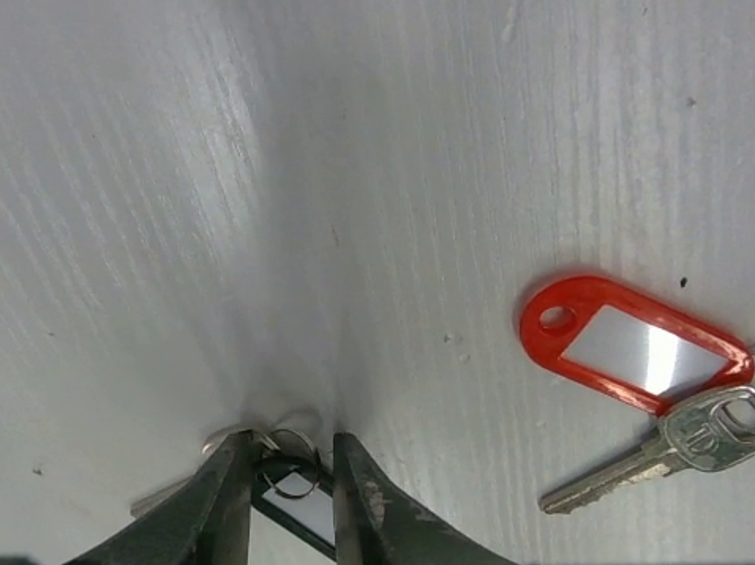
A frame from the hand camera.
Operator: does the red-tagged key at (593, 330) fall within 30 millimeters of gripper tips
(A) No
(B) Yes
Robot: A
